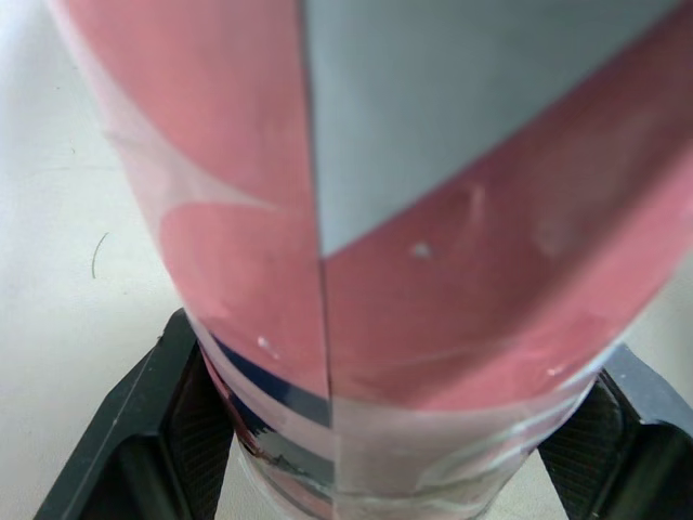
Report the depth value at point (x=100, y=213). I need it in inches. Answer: 5.2 inches
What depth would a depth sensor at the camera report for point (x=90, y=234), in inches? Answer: 5.1 inches
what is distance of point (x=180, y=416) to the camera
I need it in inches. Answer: 2.5 inches
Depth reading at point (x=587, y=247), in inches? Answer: 2.2 inches
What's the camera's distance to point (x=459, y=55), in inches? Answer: 1.8 inches
